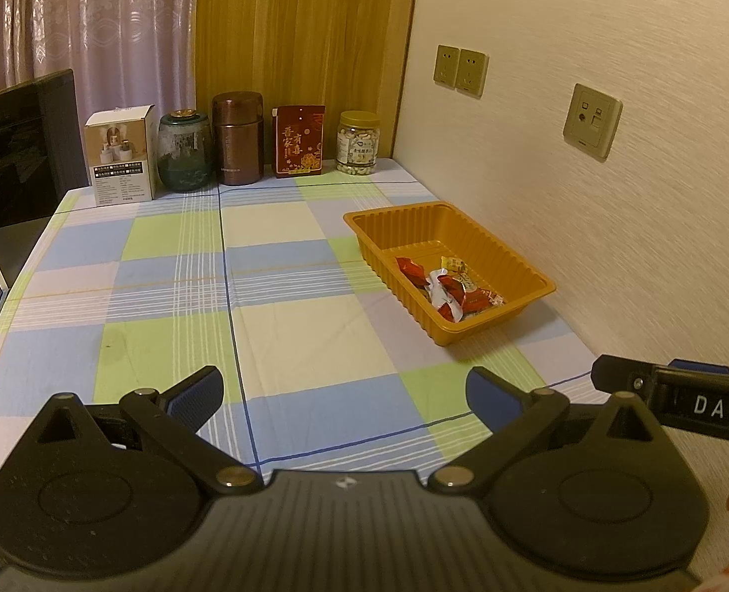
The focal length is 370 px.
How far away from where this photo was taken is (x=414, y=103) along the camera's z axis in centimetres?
81.7

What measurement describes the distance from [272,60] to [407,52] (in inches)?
13.27

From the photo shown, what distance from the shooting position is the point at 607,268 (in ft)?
1.442

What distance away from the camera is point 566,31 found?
15.21 inches

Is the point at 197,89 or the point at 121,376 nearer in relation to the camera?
the point at 121,376

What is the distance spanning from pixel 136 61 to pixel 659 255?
1.783m

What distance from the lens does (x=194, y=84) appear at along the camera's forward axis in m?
0.660

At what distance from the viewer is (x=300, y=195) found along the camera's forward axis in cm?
74.0

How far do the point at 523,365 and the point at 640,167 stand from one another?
0.988 feet

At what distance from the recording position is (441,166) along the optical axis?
775mm

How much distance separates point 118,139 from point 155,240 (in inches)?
9.27

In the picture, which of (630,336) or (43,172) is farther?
(43,172)

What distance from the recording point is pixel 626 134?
36.3 cm

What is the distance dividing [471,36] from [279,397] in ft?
2.312

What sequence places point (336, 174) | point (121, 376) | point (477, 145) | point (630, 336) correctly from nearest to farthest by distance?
point (121, 376) < point (630, 336) < point (477, 145) < point (336, 174)

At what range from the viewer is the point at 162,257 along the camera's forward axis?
536mm

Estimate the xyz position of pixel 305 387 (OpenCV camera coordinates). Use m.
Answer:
(-0.063, 0.099, 0.394)

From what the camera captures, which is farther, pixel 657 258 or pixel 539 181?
pixel 539 181

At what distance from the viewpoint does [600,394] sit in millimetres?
417

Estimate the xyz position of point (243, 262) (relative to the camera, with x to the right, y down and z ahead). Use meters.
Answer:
(-0.184, -0.050, 0.550)

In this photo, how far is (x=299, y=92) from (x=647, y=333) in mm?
827

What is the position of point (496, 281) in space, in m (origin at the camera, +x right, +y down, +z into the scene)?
(0.207, -0.021, 0.561)

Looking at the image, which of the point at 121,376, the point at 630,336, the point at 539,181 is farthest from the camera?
the point at 539,181
